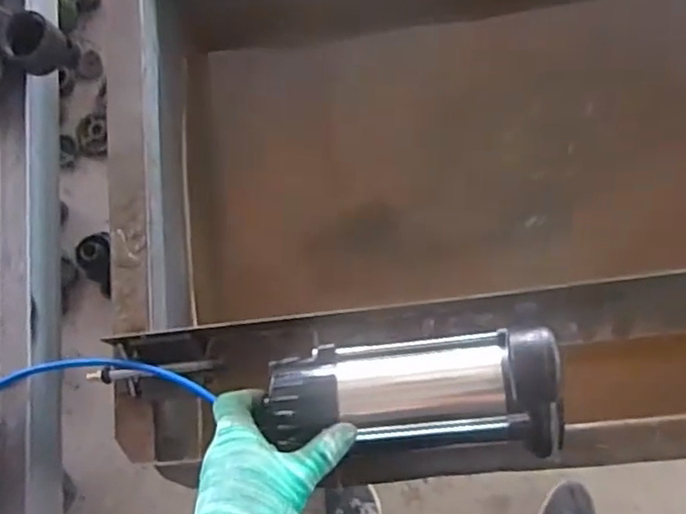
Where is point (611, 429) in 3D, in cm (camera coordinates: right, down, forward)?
(24.0, 15.4, 57.8)

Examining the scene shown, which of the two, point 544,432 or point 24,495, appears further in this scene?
point 24,495

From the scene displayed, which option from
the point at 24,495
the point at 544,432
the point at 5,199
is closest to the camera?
the point at 544,432

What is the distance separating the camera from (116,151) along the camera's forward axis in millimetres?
728

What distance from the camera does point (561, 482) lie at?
128.7 cm

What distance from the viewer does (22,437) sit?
66.8cm

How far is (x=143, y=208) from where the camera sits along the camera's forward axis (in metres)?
0.709

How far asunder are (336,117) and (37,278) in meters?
0.378

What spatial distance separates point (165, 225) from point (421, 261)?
11.86 inches

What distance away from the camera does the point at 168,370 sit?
628mm

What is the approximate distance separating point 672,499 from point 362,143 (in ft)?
3.073

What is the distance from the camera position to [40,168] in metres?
0.764

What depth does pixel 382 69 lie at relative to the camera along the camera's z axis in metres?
0.830

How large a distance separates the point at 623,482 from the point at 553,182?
734 millimetres

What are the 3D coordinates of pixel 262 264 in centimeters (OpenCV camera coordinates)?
(-9.5, 1.4, 83.6)

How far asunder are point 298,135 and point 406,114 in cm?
13.2

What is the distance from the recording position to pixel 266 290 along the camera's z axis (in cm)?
83.3

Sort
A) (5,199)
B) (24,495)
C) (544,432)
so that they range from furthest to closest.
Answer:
(5,199) → (24,495) → (544,432)

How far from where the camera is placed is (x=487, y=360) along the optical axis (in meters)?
0.533

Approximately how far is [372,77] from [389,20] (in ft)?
0.211

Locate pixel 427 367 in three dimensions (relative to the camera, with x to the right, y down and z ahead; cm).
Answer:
(7.0, 9.1, 54.1)

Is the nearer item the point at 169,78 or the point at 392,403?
the point at 392,403
